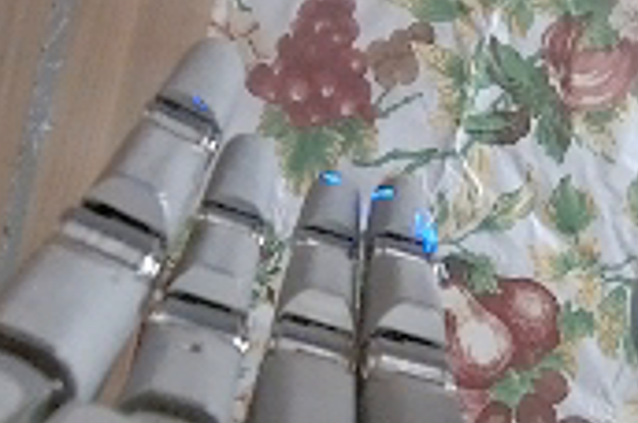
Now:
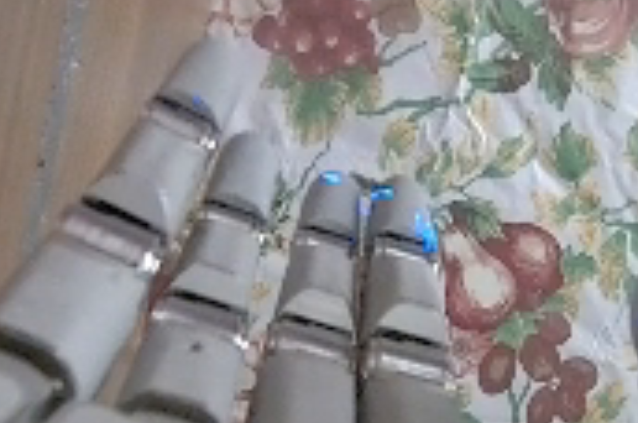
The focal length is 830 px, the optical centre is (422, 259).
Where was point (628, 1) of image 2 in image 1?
[630, 54]
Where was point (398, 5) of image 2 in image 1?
[395, 56]
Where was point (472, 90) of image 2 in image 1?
[470, 142]
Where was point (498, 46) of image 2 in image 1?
[497, 98]
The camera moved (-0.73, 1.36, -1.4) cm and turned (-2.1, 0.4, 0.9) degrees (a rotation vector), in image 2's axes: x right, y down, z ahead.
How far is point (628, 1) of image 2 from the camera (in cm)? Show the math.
In image 1: (630, 54)
Lens distortion: small, but non-square pixels can throw off triangulation
Depth ~ 57.2 cm
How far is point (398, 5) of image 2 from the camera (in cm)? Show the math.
In image 1: (395, 56)
Lens distortion: small, but non-square pixels can throw off triangulation
Depth ~ 55.6 cm
